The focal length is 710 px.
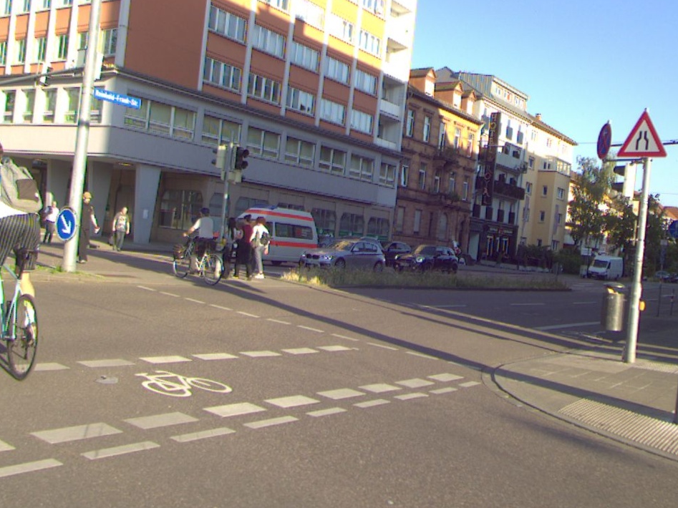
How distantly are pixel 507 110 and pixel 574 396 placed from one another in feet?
213

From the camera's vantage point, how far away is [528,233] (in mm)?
77537

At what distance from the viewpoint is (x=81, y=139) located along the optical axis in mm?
36507

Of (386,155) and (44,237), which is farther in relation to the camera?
(386,155)

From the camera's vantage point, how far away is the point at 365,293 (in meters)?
19.5

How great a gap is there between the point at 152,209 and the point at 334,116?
53.8 ft

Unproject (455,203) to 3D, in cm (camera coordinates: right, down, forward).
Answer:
(1016, -423, 6056)

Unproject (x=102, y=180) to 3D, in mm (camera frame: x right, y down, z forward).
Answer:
(-13061, -3939, 40044)

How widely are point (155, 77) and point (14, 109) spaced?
30.1 ft

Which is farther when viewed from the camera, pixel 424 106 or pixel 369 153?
pixel 424 106

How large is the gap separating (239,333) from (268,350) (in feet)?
3.83

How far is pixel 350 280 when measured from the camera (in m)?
20.9

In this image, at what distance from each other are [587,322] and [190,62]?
2730 cm

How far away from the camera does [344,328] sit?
11988 millimetres

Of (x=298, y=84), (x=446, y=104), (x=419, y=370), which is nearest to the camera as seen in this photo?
(x=419, y=370)

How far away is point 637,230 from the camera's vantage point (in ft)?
248

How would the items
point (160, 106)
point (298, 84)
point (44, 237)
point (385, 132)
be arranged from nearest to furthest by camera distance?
point (44, 237)
point (160, 106)
point (298, 84)
point (385, 132)

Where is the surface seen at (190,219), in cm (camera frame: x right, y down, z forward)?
(-868, -199, 4223)

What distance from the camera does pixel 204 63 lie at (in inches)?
1555

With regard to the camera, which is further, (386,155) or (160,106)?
(386,155)

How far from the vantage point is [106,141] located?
1386 inches

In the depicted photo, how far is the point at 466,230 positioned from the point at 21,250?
201 feet

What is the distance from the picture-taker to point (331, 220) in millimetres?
50562
